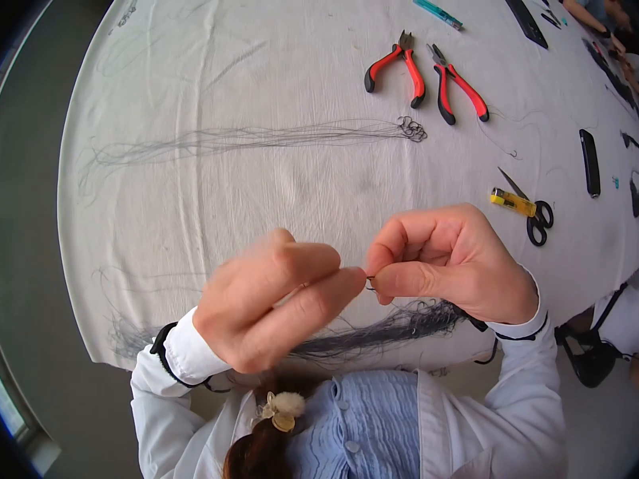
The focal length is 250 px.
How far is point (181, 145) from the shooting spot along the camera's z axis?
0.780 feet

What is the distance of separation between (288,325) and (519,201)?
0.323 m

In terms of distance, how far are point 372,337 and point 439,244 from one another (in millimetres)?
175

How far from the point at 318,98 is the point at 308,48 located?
0.075m

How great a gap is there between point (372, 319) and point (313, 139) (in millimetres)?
207

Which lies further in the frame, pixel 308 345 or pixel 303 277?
pixel 308 345

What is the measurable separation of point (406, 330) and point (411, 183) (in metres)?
0.166

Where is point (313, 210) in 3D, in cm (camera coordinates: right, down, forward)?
(-0.7, -2.9, 24.8)

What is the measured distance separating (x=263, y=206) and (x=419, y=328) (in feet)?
0.736

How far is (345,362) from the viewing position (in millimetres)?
265

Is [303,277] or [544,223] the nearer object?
[303,277]

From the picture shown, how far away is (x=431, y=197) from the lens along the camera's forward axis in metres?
0.246

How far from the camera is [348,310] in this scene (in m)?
0.261

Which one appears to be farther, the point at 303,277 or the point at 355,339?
the point at 355,339

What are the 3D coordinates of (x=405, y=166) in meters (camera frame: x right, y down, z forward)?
(0.091, -0.078, 0.243)

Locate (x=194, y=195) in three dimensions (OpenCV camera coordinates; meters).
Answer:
(-0.140, -0.049, 0.245)

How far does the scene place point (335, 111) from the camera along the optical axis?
23.7 cm

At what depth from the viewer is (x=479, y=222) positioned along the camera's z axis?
11.3cm

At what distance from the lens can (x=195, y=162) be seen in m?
0.241

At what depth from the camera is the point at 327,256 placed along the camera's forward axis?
3.90 inches

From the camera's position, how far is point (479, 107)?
8.99 inches
